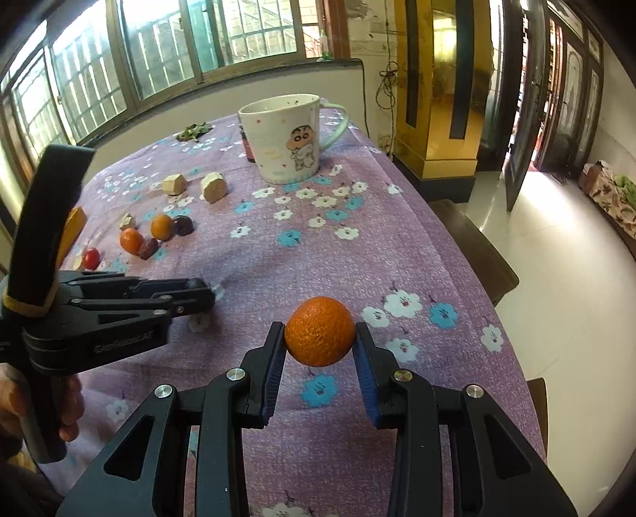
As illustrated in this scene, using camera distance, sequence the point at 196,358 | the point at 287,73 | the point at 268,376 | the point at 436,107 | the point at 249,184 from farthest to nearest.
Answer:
the point at 287,73 > the point at 436,107 > the point at 249,184 > the point at 196,358 > the point at 268,376

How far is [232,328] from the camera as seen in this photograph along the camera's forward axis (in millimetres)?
176

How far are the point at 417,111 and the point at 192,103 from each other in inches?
49.30

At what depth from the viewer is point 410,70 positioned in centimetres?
94.8

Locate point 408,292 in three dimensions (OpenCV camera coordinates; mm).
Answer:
(70, 20, 175)

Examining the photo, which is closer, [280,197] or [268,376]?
[268,376]

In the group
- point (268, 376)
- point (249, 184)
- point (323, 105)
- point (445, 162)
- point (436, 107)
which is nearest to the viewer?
point (268, 376)

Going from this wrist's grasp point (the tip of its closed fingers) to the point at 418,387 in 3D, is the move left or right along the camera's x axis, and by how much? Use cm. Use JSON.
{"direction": "right", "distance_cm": 3.3}

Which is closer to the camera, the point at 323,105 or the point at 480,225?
the point at 323,105

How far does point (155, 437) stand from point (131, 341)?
0.202 feet

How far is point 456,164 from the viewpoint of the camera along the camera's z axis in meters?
1.210

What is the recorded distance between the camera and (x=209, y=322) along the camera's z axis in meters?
0.181

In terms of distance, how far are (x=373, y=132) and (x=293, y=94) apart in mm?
558

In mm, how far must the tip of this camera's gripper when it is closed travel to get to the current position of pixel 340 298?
58

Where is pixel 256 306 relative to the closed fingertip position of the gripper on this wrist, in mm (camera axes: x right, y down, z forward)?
(-48, -4, 58)

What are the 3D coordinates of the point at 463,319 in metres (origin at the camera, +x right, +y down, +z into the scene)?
(0.108, 0.040, 0.152)

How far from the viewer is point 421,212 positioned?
23.0cm

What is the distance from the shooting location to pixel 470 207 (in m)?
1.383

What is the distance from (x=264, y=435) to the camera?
0.121 m

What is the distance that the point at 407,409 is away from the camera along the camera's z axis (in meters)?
0.060

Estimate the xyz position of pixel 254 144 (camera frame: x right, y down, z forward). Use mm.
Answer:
(-75, -147, 265)

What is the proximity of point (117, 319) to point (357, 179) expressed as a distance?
0.275m

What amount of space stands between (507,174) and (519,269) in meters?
1.129

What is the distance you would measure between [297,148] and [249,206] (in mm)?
90

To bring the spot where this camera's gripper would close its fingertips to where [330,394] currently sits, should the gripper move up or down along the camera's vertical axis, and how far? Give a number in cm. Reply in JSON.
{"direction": "down", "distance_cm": 4.3}

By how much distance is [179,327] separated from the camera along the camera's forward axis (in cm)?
18.0

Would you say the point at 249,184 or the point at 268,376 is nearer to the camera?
the point at 268,376
